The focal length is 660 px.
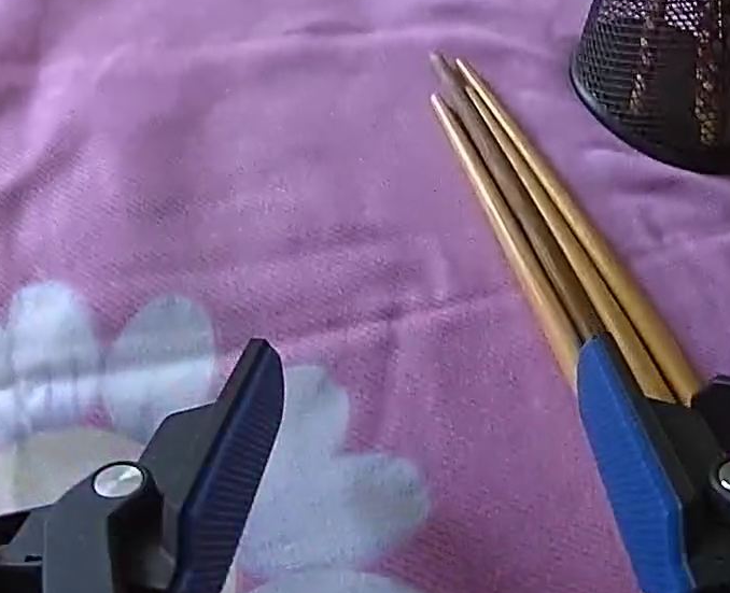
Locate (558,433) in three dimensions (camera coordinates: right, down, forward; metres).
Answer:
(0.041, 0.031, 0.139)

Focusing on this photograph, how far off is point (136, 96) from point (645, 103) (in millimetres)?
155

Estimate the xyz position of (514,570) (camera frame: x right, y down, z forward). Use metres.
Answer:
(0.028, 0.056, 0.122)

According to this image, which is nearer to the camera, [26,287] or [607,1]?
[26,287]

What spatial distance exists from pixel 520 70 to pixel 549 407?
0.120 meters

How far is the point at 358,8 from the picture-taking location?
0.720ft

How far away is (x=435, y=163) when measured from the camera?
7.13 inches

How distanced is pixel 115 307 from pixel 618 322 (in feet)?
0.385

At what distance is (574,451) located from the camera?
137 mm

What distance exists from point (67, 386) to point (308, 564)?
0.063 meters

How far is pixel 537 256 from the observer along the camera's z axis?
16.1 cm

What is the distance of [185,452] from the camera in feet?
0.295

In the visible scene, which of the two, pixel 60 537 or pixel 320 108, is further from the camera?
pixel 320 108

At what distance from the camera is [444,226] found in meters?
0.169

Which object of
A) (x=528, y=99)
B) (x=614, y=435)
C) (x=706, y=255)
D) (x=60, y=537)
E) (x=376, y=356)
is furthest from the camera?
(x=528, y=99)

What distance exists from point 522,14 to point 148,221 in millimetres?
158

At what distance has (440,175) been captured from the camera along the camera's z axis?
0.178m

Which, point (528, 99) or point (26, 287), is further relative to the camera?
point (528, 99)

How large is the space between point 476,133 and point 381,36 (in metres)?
0.054

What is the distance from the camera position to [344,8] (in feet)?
0.716

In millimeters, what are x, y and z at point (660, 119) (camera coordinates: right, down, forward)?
(90, -52, 182)

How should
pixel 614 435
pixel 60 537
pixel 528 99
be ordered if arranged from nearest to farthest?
1. pixel 60 537
2. pixel 614 435
3. pixel 528 99

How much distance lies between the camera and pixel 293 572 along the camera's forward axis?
11.9 centimetres
